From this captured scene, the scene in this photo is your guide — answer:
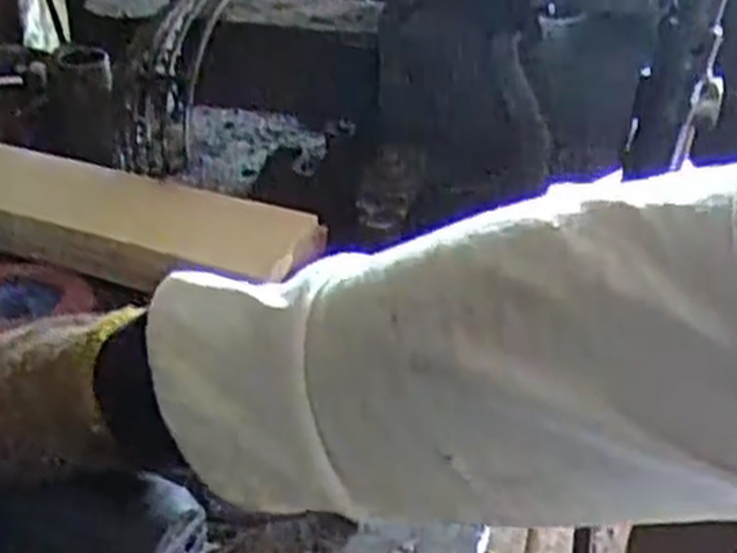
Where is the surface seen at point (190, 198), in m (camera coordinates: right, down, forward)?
(-0.115, -0.051, 0.656)

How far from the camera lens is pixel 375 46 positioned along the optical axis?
671 mm

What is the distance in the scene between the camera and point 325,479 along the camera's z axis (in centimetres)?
35.1

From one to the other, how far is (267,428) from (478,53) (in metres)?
0.371

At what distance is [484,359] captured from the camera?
310 millimetres

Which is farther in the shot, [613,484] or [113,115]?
[113,115]

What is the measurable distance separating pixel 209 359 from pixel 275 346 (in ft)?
0.092

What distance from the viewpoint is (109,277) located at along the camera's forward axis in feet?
2.167

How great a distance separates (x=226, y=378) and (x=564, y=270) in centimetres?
12.8

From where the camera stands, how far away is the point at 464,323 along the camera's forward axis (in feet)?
1.029

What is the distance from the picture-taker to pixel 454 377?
12.45 inches

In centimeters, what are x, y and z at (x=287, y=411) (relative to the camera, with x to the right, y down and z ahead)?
(-2.8, 4.7, 35.2)

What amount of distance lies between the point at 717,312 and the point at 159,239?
420mm

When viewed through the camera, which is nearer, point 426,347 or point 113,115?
point 426,347

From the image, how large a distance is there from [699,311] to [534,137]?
474 mm

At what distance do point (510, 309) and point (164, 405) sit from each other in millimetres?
137

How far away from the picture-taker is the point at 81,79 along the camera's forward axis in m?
0.743

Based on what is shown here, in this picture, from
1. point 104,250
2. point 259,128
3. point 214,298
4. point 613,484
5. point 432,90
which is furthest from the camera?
point 259,128

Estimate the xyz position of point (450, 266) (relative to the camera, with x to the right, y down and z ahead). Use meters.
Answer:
(0.026, -0.003, 0.326)

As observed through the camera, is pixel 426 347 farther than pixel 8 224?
No

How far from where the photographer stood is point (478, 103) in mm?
708

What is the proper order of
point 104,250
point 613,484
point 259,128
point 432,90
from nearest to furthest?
point 613,484 < point 104,250 < point 432,90 < point 259,128

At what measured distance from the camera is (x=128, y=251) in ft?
2.092
